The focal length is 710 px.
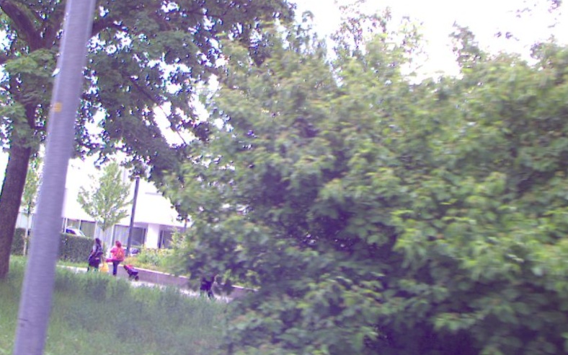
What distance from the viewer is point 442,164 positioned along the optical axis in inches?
206

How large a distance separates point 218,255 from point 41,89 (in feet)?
18.1

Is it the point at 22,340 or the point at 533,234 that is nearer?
the point at 533,234

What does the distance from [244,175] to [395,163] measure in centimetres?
113

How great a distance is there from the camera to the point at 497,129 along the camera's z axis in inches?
212

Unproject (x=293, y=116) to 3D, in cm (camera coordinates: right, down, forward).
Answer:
(6, -47, 584)

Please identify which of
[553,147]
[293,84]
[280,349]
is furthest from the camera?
[293,84]

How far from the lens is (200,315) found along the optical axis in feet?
41.7

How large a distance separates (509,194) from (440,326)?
48.4 inches

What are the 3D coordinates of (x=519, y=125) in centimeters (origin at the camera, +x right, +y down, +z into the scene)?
(179, -37, 571)

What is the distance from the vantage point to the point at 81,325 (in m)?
9.73

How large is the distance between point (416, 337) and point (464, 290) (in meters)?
0.82

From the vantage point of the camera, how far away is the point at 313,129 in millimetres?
6075

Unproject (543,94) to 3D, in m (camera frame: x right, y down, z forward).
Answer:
(1.80, -0.55, 5.26)

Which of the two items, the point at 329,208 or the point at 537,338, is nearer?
the point at 537,338

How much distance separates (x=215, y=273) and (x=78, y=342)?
333 cm

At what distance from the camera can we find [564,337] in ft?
14.6

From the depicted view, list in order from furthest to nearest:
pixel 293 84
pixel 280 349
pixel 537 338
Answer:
pixel 293 84, pixel 280 349, pixel 537 338

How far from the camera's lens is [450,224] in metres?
5.33

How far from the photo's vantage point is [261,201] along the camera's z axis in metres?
5.94

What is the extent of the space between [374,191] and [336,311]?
0.97 meters

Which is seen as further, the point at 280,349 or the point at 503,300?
the point at 280,349

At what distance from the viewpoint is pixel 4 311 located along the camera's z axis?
9.84 meters
